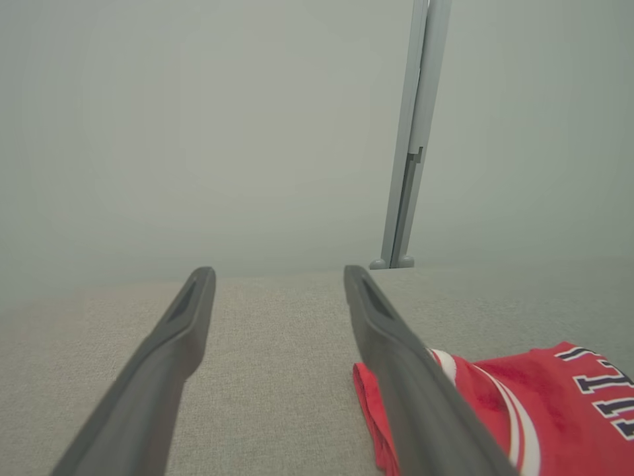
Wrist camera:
depth difference (pixel 498,276 farther than pixel 499,398):
25.7cm
d(the jersey @ 557,410, pixel 141,221):
68.1cm
the jersey @ 557,410 or pixel 84,256 in front:
the jersey @ 557,410
farther from camera (pixel 616,309 vs pixel 247,205):
pixel 247,205
pixel 141,221 z-depth:
63.3cm
distance from pixel 247,205 to pixel 498,276:
46.7cm
pixel 10,58 depth value:
47.9cm
